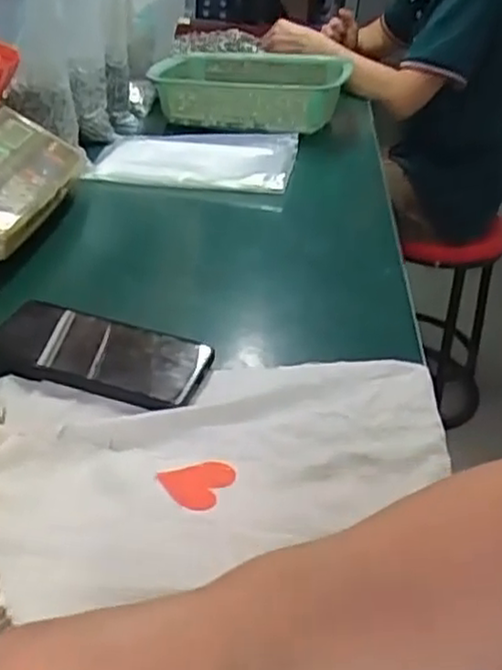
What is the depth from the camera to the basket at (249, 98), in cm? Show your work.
Edge pixels: (147, 72), (347, 80)
True size across the view ~ 31.3 cm
Size in pixels = sqrt((347 - 147)**2 + (80 - 72)**2) = 200 px
Focal length ~ 720 px
Depth = focal length * true size / size in pixels = 720 * 31.3 / 200 = 112.7 cm
